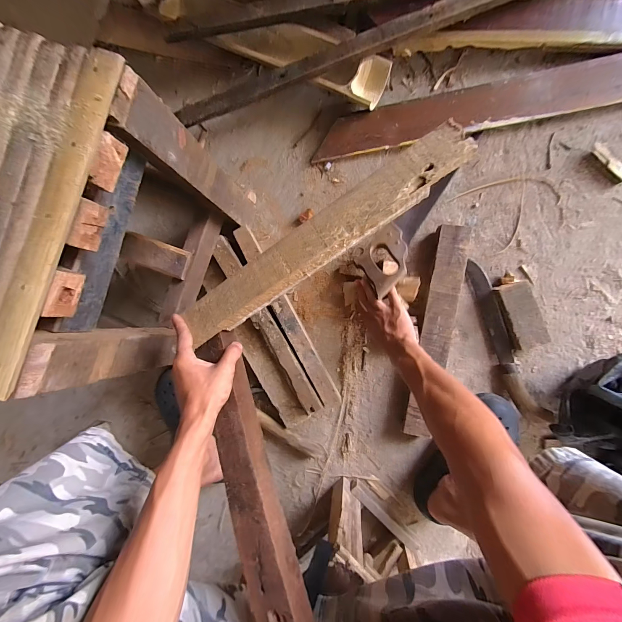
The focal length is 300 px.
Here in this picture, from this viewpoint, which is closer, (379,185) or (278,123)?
(379,185)

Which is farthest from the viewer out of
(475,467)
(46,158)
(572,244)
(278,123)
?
(278,123)

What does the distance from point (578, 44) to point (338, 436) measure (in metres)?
0.92

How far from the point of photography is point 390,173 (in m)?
0.38

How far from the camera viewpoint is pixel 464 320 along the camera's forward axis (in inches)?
24.81

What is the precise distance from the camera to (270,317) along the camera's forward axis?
620mm

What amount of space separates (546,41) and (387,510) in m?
1.00

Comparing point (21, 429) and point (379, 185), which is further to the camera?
point (21, 429)

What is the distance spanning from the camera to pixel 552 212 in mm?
604

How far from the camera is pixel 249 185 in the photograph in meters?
0.70

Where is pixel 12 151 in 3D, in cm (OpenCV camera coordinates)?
(-32.0, -17.1, 31.8)

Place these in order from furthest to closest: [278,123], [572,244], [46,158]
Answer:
[278,123], [572,244], [46,158]

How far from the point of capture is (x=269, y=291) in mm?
405

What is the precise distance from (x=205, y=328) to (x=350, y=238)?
0.23m

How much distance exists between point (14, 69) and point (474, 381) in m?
0.84

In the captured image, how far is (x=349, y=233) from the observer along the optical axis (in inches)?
15.12

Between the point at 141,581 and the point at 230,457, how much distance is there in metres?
0.14

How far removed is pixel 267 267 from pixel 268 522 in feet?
1.03

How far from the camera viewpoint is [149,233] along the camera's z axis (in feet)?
2.35

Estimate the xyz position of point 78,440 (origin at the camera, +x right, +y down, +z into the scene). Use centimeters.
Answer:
(-32.1, 17.9, 41.0)

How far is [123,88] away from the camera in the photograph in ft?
1.04

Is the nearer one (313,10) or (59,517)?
(59,517)

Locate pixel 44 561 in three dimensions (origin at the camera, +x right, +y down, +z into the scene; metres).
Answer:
(-0.263, 0.248, 0.293)
